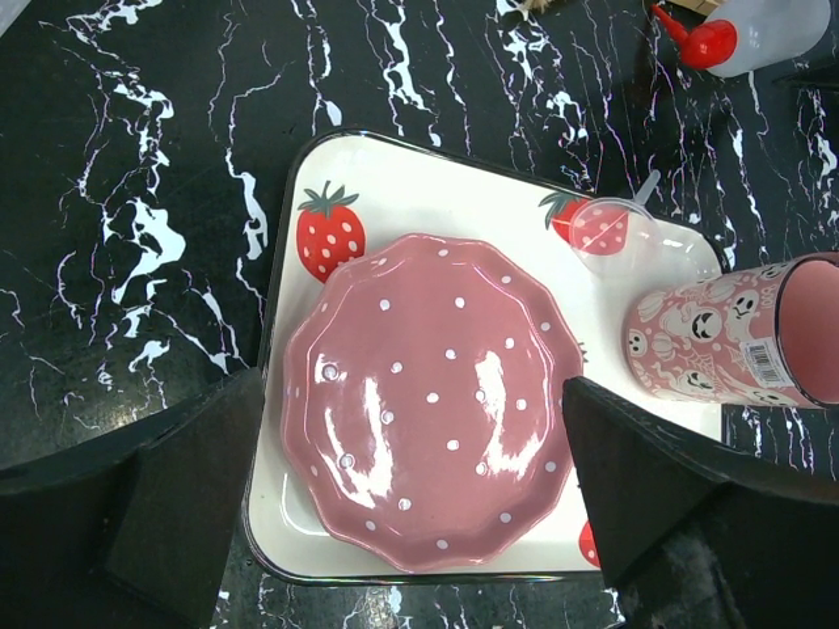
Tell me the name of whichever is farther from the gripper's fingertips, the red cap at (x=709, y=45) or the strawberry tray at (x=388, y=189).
the red cap

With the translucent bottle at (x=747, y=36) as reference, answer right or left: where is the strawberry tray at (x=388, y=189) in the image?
left

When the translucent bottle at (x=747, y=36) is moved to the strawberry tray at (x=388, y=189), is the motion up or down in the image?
down

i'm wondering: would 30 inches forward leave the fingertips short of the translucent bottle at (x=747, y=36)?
no

